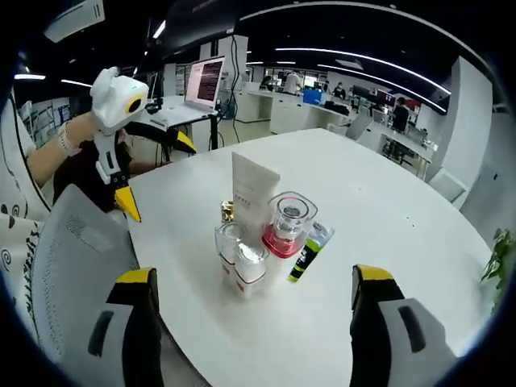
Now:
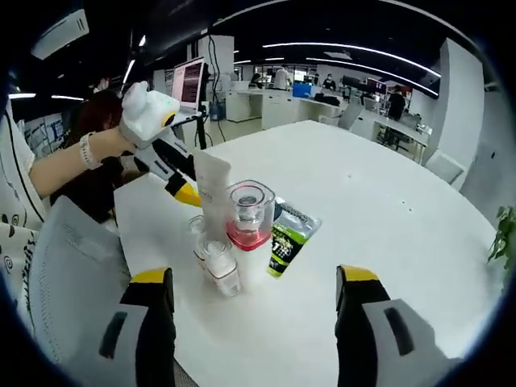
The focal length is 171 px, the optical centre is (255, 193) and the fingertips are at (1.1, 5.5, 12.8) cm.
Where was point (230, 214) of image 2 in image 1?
[269, 222]
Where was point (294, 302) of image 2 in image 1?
[309, 307]
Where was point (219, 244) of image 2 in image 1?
[256, 250]
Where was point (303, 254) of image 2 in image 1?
[318, 262]
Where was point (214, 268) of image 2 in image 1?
[244, 274]
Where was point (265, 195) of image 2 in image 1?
[309, 209]
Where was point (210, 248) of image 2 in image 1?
[248, 255]
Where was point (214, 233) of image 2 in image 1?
[249, 239]
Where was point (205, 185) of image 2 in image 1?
[242, 189]
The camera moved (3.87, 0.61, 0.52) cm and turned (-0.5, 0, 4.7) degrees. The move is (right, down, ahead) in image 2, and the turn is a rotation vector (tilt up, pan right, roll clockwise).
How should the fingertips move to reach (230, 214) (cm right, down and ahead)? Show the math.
Match in image 1: (269, 222)
Lens distortion: small
With the camera's turn undone = (269, 222) rotated by (0.5, 0, -4.7) degrees = (271, 219)
Parallax in x = 271 - 230 = 41 px
Pixels from centre = 271 - 255 = 16 px
Depth = (focal length · move right - pixels from centre · move ahead) / parallax = (171 · 3.87 - 16 · 0.52) / 41 = (661.77 - 8.32) / 41 = 653.45 / 41 = 15.9 cm
Right of the camera = (x - centre x) · depth / focal length = (230 - 255) · 15.9 / 171 = -2.3 cm
Down from the camera = (y - centre y) · depth / focal length = (214 - 193) · 15.9 / 171 = 2.0 cm
From the fingertips = (right, down, depth) - fingertips = (-2.3, 2.0, 15.9) - (1.1, 5.5, 12.8) = (-3.4, -3.5, 3.1) cm
Would the fingertips close on that exact spot? no
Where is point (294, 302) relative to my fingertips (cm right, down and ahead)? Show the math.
Match in image 1: (309, 307)
Lens distortion: too large to triangulate
Depth ≈ 20.5 cm
Right of the camera ≈ 5.6 cm
Down from the camera ≈ 15.7 cm
From the fingertips = (right, down, depth) - fingertips = (5.6, 15.7, 20.5) - (1.1, 5.5, 12.8) = (4.5, 10.2, 7.7) cm
Would the fingertips close on that exact spot? no
